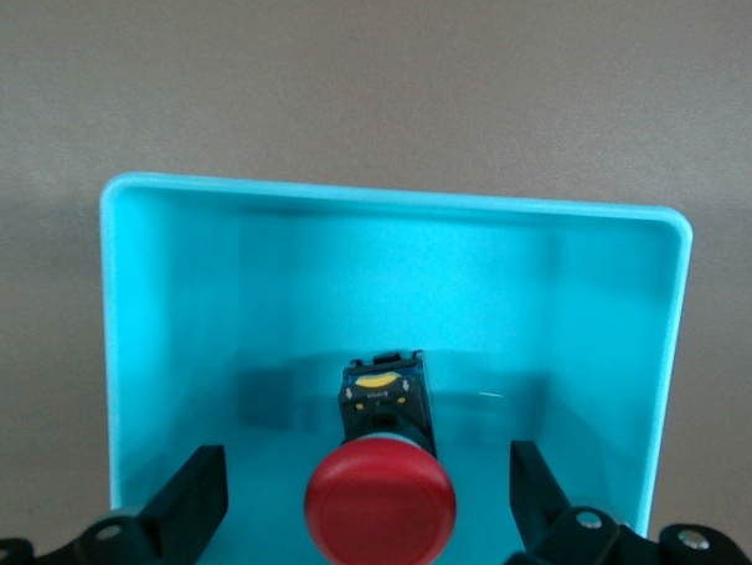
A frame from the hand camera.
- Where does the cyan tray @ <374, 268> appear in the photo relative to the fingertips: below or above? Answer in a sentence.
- The cyan tray @ <374, 268> appears above the fingertips in the photo.
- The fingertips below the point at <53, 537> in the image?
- No.
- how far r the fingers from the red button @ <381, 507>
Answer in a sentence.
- The Euclidean distance from the gripper fingertips to the red button @ <381, 507> is 49 mm.
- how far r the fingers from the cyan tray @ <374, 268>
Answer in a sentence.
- The Euclidean distance from the gripper fingertips to the cyan tray @ <374, 268> is 68 mm.
